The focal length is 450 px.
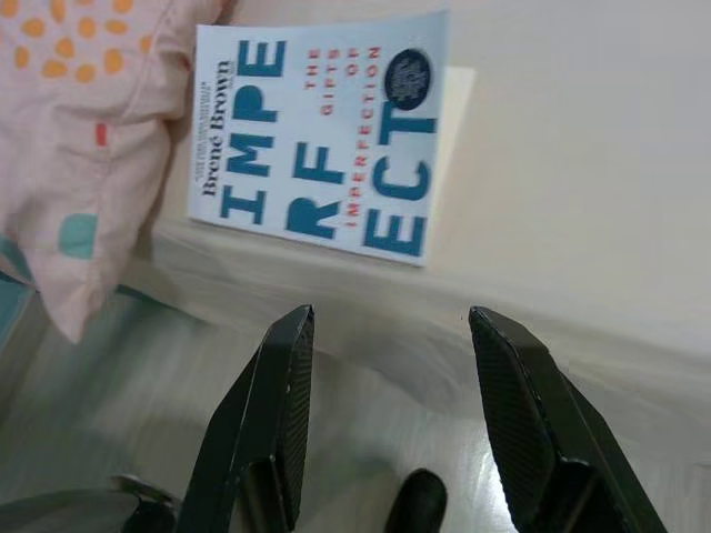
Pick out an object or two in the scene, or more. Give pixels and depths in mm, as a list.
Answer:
- book (322, 144): 320 mm

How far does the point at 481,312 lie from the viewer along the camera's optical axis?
110 mm

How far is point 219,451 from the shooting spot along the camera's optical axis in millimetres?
71

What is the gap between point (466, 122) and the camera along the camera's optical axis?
0.31 metres

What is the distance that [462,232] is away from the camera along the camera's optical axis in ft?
0.91

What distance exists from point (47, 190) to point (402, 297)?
0.829ft

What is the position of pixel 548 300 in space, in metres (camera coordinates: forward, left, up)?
(0.250, -0.107, -0.022)

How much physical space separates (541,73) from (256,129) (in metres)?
0.21

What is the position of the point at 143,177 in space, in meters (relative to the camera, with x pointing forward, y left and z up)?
(0.351, 0.164, 0.065)

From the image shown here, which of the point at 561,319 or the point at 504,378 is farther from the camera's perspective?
the point at 561,319

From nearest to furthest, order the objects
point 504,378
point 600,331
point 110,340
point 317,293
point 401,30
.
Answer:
point 504,378, point 600,331, point 401,30, point 317,293, point 110,340

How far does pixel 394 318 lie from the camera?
13.02 inches

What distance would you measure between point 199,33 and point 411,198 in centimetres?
21.3

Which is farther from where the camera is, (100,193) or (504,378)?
(100,193)

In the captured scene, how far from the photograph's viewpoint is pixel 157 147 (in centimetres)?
35.9

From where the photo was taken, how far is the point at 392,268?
11.83 inches

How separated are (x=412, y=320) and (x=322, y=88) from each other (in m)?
0.17

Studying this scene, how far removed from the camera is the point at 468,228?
0.907 ft
